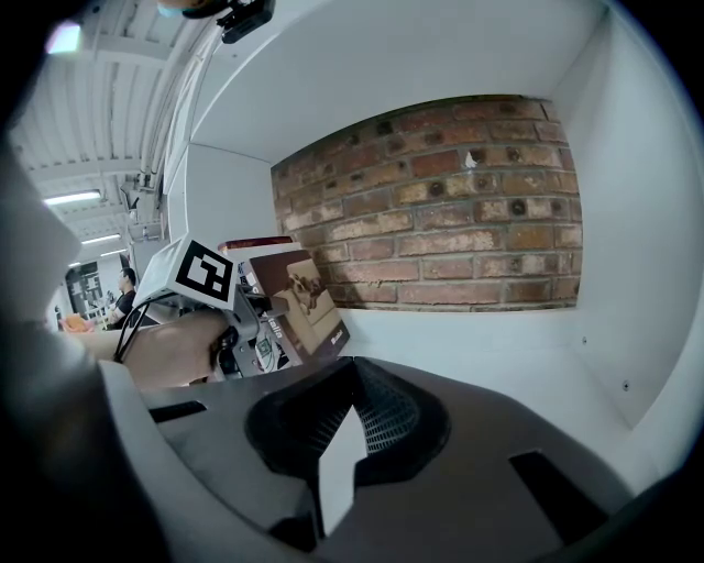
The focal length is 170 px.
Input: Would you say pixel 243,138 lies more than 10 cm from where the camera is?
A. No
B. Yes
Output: B
